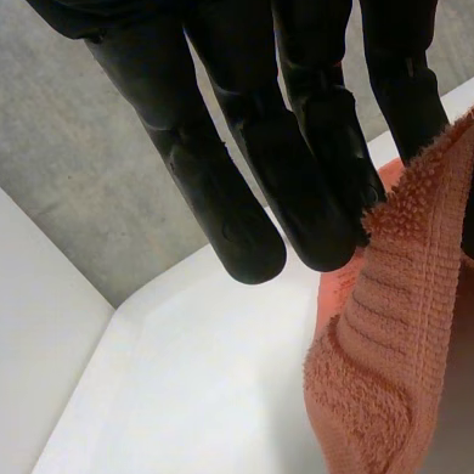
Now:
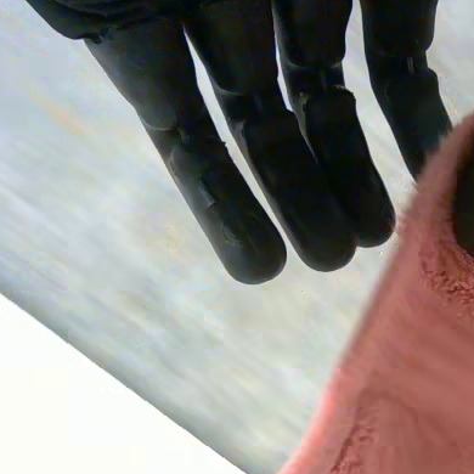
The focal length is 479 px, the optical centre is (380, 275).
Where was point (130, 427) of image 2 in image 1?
out of view
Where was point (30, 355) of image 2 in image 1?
out of view
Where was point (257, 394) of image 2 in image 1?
[68, 135]
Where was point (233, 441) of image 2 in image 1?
[25, 182]
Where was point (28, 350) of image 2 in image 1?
out of view
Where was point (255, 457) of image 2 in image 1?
[51, 210]
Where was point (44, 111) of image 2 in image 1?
out of view
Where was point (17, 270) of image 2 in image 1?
out of view
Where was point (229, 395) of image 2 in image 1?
[30, 124]
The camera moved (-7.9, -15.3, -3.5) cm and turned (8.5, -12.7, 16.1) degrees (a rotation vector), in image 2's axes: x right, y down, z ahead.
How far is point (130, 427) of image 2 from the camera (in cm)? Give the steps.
Same point in image 1: out of view, so can't triangulate
Depth ≈ 58.4 cm
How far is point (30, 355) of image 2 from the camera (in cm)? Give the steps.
Same point in image 1: out of view, so can't triangulate
Depth ≈ 59.7 cm
